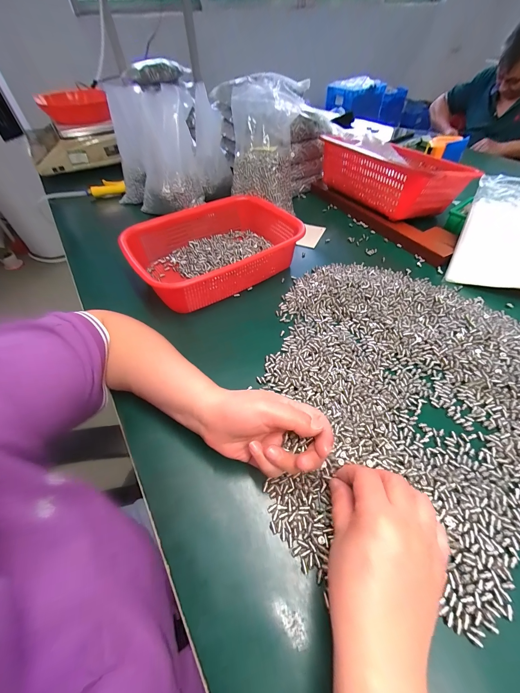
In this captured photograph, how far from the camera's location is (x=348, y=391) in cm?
32.9

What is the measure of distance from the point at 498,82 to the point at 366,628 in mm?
1971

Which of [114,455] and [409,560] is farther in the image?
[114,455]

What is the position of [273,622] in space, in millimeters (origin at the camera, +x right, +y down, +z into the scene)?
(10, 216, 208)

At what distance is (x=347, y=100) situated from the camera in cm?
204.3

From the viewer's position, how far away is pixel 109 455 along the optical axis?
16.78 inches

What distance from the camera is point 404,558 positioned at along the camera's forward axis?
0.173m

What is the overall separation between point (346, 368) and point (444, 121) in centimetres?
168.4

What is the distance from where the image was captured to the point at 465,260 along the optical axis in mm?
467

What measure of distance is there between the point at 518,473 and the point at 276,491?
243 mm

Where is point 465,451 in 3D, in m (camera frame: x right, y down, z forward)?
(0.220, 0.112, 0.285)

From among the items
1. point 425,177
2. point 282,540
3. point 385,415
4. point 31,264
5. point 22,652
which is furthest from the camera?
point 31,264

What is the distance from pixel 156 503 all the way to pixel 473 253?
0.608m

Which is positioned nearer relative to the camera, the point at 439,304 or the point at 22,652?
the point at 22,652

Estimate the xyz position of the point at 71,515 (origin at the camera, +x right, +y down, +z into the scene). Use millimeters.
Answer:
(-154, 138, 217)

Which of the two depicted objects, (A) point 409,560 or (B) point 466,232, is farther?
(B) point 466,232

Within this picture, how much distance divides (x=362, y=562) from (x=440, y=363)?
278 mm

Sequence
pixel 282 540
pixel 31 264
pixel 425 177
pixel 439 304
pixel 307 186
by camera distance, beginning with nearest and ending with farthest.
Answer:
pixel 282 540, pixel 439 304, pixel 425 177, pixel 307 186, pixel 31 264

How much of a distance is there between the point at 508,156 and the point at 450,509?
1.801 metres

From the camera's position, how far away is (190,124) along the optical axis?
1050 millimetres

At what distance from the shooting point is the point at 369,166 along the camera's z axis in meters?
0.546

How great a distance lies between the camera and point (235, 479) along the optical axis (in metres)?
0.274

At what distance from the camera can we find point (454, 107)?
1.408 metres
